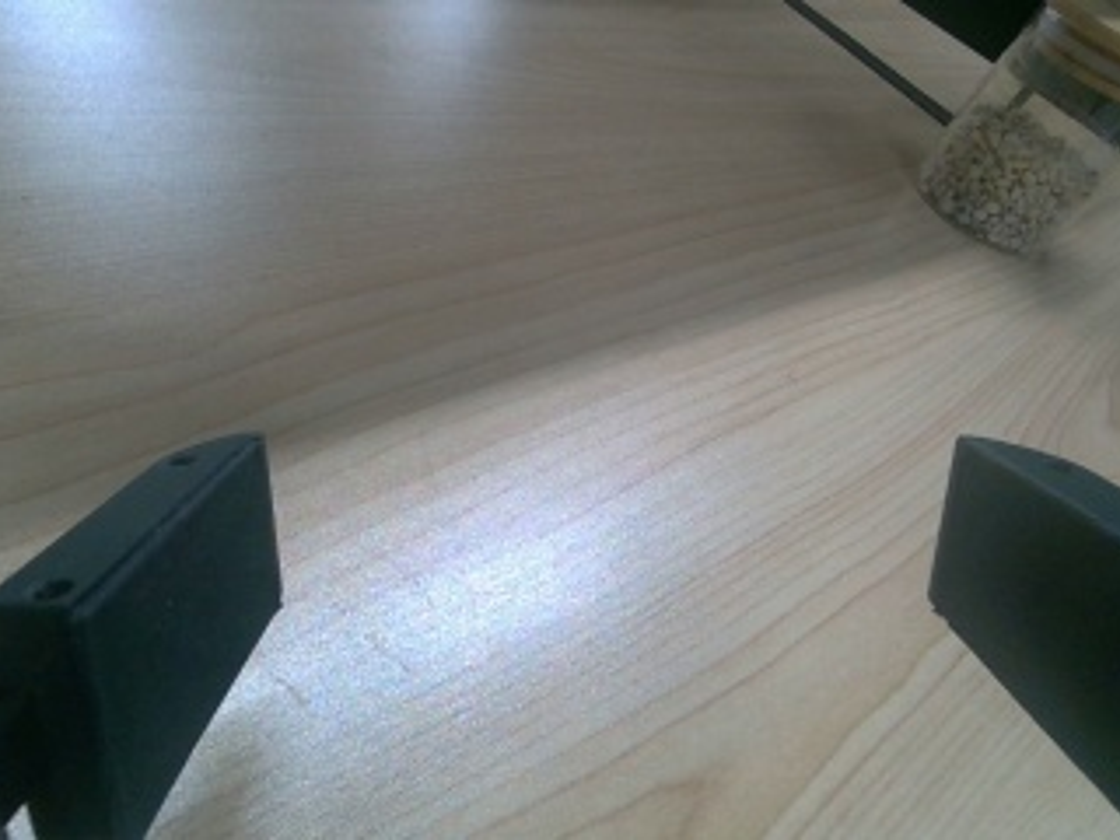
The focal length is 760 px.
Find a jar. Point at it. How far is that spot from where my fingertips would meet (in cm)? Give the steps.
Where the fingertips would meet: at (604, 471), depth ~ 11.4 cm
Jar: at (1058, 134), depth ~ 21.7 cm
Ahead = object depth - fingertip depth = 21.7 - 11.4 = 10.3 cm
Right of the fingertips ~ 14.0 cm
Down from the fingertips ~ -9.0 cm
Straight-line distance = sqrt(ahead**2 + right**2 + down**2) = sqrt(10.3**2 + 14.0**2 + (-9.0)**2) = 19.6 cm
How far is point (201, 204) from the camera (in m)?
0.144
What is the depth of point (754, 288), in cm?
18.1
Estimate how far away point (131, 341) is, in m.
0.119
